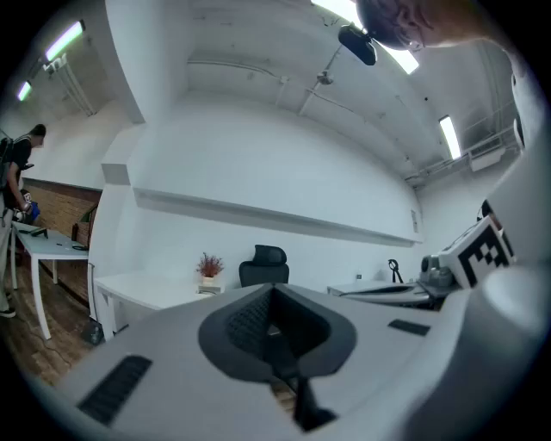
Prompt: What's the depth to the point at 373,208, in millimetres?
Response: 1698mm

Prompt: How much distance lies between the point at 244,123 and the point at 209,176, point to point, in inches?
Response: 32.2in

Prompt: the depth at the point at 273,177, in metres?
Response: 1.262m

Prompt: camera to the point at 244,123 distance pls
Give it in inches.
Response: 51.5in

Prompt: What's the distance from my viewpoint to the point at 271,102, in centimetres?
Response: 151.0cm

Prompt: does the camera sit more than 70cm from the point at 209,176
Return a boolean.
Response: true

